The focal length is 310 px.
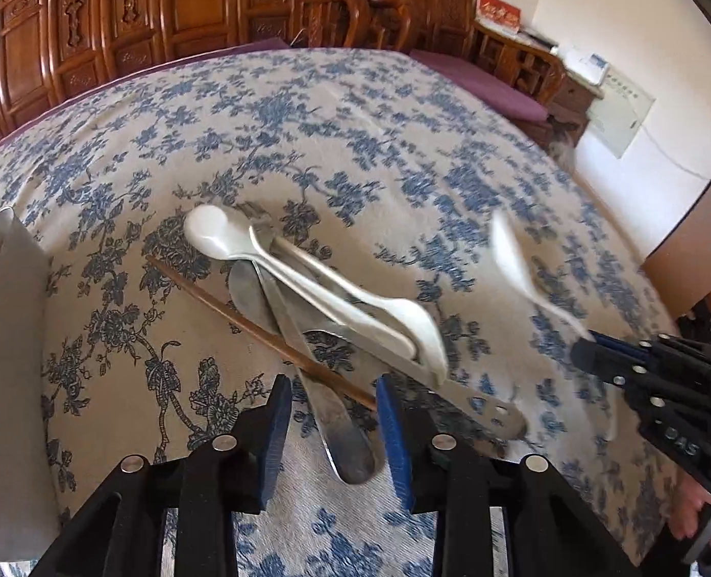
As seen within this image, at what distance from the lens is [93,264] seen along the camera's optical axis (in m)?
0.149

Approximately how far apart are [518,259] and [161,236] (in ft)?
0.767

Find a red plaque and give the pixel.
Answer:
[499,11]

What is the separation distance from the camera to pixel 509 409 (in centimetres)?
12.8

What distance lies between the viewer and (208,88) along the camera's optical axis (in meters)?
0.307

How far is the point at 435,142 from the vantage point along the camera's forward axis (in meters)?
0.282

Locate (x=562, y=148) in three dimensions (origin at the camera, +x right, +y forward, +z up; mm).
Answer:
(1071, 1239, 733)

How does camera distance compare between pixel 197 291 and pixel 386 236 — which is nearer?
pixel 197 291

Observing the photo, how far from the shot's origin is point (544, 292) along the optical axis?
0.194 m

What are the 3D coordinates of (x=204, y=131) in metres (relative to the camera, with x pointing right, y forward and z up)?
(-0.138, 0.243, 0.150)

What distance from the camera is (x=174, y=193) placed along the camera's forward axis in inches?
7.56

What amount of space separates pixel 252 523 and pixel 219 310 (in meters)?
0.104

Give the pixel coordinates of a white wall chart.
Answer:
(619, 114)

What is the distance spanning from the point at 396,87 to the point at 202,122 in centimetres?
26.2

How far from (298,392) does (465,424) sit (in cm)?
8.2

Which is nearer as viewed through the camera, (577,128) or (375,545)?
(375,545)

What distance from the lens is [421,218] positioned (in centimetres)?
21.1

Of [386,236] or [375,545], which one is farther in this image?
[386,236]

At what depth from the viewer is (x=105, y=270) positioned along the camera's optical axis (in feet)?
0.490
